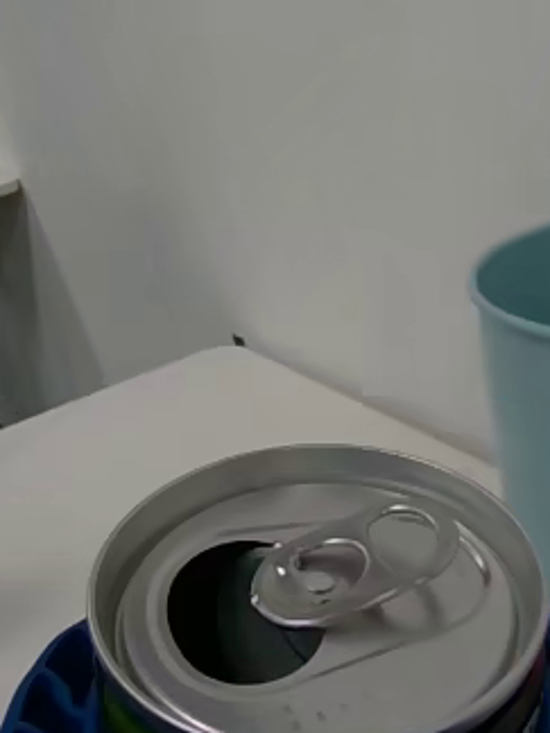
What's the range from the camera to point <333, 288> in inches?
Around 30.6 in
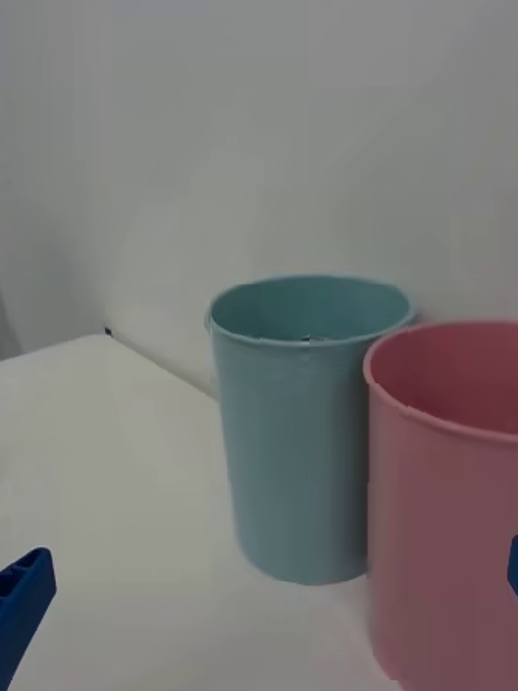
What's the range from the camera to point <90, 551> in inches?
Around 21.8 in
